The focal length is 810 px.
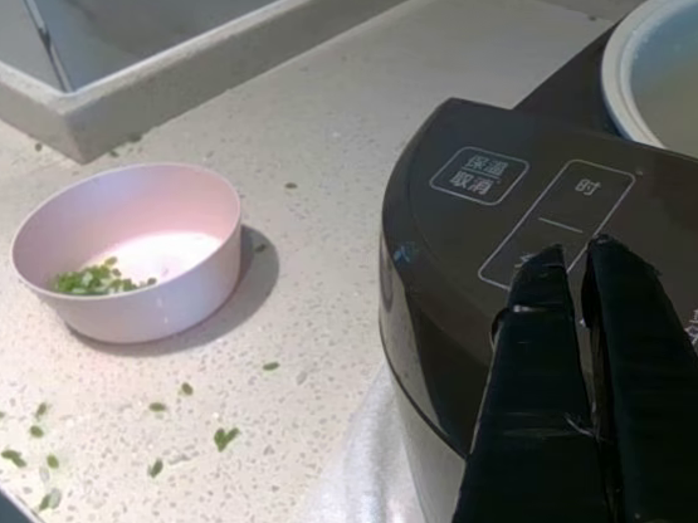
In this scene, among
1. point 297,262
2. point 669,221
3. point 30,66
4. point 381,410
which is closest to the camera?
point 669,221

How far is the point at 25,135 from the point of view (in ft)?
2.174

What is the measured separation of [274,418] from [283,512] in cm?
5.6

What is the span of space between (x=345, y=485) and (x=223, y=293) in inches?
5.93

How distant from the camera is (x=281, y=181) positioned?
22.46 inches

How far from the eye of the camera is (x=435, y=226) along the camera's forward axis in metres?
0.197

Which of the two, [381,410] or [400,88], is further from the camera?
[400,88]

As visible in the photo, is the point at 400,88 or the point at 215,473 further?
the point at 400,88

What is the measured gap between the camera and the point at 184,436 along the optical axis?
16.25 inches

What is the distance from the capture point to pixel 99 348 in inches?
18.57

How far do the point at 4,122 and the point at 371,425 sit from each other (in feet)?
1.417

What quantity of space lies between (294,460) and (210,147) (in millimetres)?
294

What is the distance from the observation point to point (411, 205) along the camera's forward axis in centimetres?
20.5

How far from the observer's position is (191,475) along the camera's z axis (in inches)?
15.53

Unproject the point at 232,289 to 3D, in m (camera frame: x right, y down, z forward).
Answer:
(-0.062, 0.017, 0.484)

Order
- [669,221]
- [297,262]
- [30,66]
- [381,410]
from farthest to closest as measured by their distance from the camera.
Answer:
[30,66] > [297,262] > [381,410] > [669,221]

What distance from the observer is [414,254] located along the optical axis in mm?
194

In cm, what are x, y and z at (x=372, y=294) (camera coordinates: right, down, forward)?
(1.6, 2.0, 46.8)

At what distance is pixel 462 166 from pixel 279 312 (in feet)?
0.896

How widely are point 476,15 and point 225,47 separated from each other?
0.224 meters

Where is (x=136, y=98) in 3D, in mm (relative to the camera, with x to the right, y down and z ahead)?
(-145, -114, 631)

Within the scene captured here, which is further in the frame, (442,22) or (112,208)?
(442,22)

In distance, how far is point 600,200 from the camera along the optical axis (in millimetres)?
188
